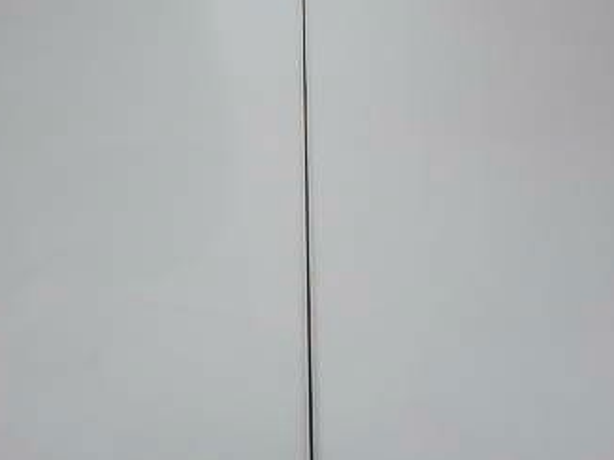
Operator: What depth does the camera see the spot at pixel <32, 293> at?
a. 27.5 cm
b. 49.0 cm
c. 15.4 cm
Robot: a
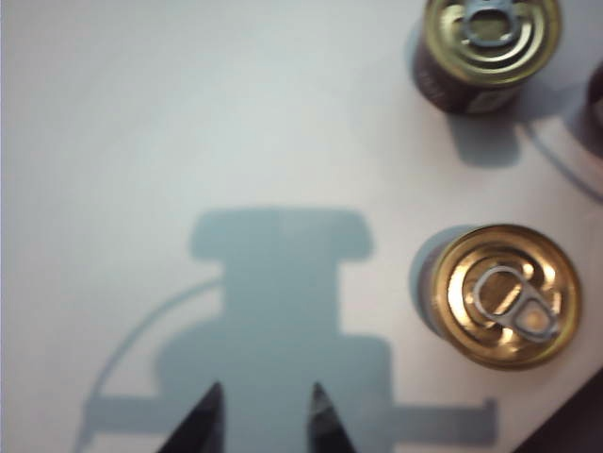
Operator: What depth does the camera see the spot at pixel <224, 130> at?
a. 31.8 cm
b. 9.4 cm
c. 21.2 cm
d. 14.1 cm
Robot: c
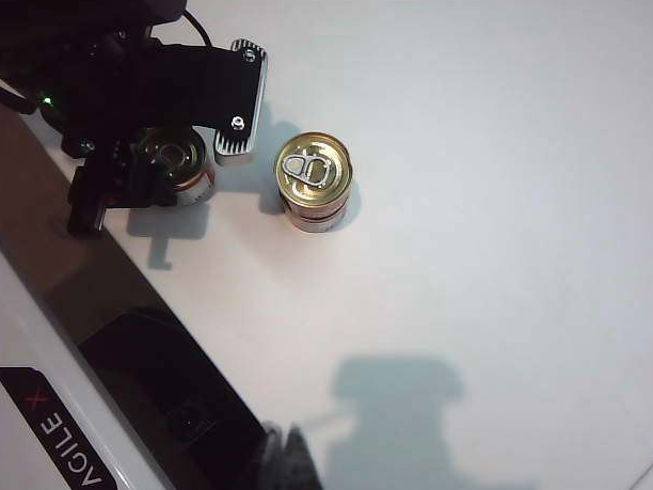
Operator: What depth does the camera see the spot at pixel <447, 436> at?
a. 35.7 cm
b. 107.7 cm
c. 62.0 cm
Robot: a
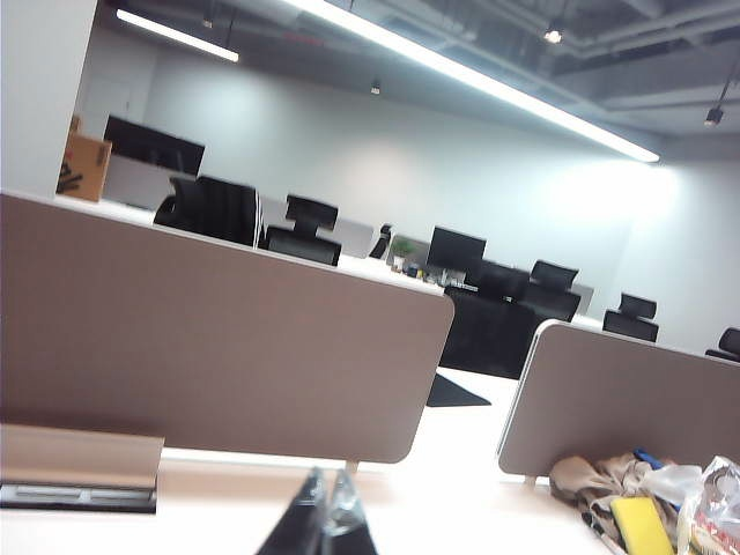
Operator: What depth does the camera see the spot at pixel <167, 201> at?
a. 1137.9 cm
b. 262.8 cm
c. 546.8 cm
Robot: b
